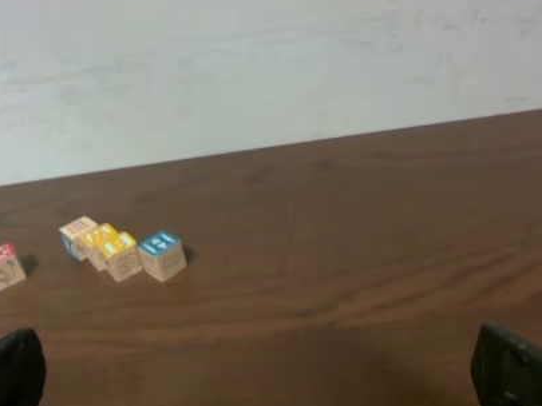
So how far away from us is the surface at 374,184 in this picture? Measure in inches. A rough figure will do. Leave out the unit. 20
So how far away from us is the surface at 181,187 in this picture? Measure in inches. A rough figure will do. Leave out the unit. 21
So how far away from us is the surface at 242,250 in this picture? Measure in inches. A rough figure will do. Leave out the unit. 16
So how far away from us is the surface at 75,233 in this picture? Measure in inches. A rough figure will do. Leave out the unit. 16
